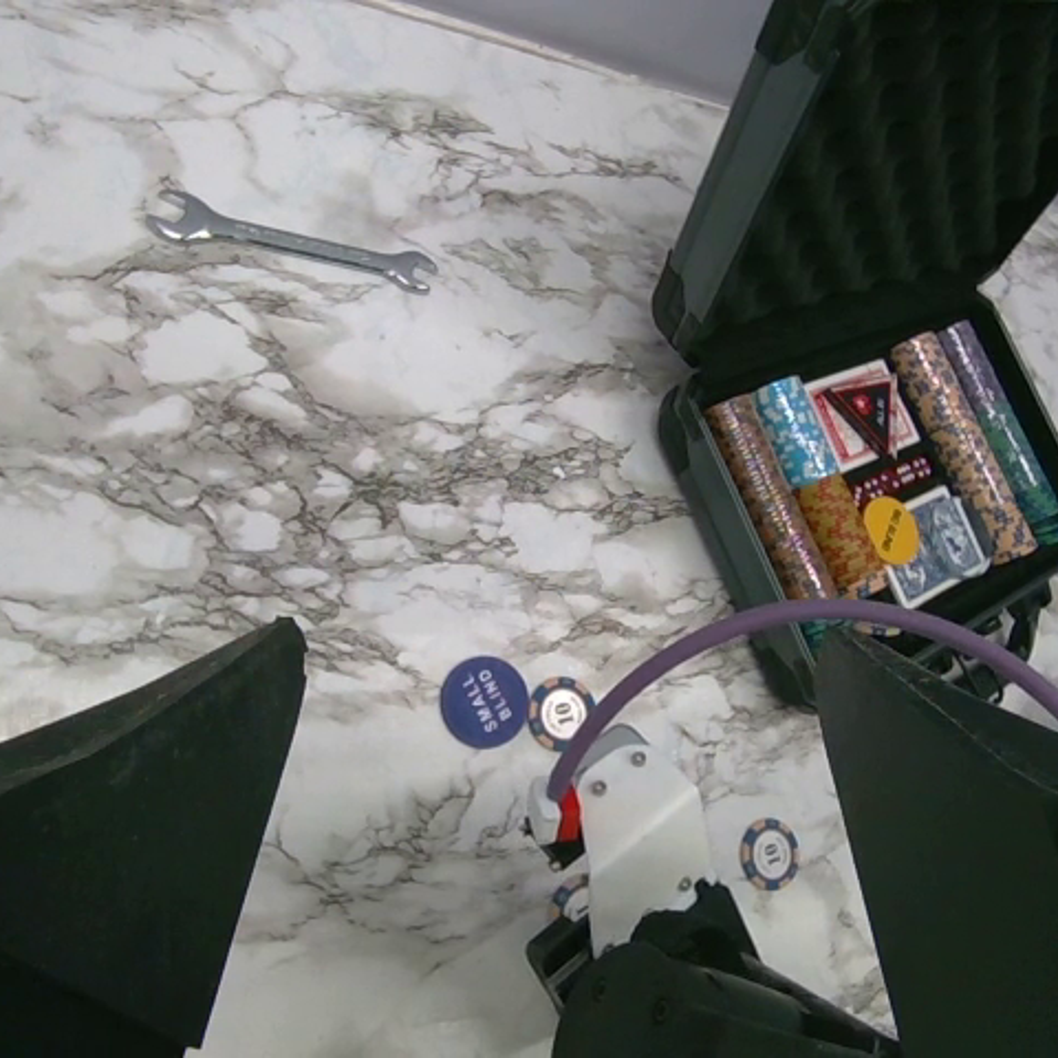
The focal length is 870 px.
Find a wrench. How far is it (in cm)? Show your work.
Pixel: (199, 225)
Edges: (180, 217), (417, 278)
Size in the image = √((417 - 180)² + (278 - 217)²) = 245 px
True size ≈ 12.7 cm
Depth = focal length × true size / size in the image = 870 × 12.7 / 245 = 45.1 cm
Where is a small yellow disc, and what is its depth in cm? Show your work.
Pixel: (889, 523)
Edges: (881, 499), (906, 560)
Size in the image = √((906 - 881)² + (560 - 499)²) = 66 px
True size ≈ 4.4 cm
Depth = focal length × true size / size in the image = 870 × 4.4 / 66 = 58.0 cm
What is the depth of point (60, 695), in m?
0.370
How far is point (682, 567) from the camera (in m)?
0.532
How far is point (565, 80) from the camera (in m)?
0.595
